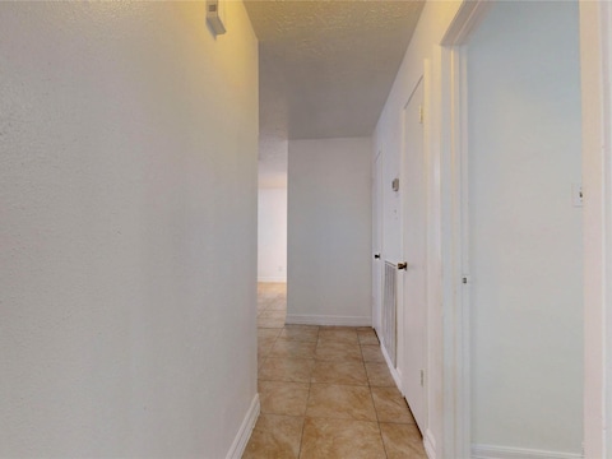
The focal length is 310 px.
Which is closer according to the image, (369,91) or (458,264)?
(458,264)

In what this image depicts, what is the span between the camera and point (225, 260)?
4.46ft

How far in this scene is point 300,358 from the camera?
2.74 metres

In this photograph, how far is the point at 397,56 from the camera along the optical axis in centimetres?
209

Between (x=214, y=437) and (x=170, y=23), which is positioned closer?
(x=170, y=23)

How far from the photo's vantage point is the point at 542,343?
151cm

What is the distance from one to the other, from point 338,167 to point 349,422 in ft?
8.84

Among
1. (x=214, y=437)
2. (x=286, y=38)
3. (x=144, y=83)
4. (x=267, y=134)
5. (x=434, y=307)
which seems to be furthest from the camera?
(x=267, y=134)

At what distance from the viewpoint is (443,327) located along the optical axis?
1433 millimetres

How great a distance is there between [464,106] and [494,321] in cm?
101

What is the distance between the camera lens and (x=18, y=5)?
45 centimetres

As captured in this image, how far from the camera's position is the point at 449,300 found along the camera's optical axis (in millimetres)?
1412

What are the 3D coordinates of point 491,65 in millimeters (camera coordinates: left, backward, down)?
(-882, -1527, -782)

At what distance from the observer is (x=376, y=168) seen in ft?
10.9

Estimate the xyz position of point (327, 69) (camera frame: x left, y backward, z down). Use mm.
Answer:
(-146, -2254, -1148)

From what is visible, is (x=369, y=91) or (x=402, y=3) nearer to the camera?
(x=402, y=3)

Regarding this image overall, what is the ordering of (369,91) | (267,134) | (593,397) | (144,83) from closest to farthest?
(593,397) → (144,83) → (369,91) → (267,134)

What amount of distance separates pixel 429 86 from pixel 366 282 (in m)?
2.59

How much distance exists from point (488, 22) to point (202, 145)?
1.46 meters

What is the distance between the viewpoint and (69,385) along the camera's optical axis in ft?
1.78

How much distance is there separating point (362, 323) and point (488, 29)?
3.00 meters

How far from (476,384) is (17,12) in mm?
1926

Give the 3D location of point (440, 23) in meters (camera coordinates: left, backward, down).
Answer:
(-0.59, -1.40, -0.91)
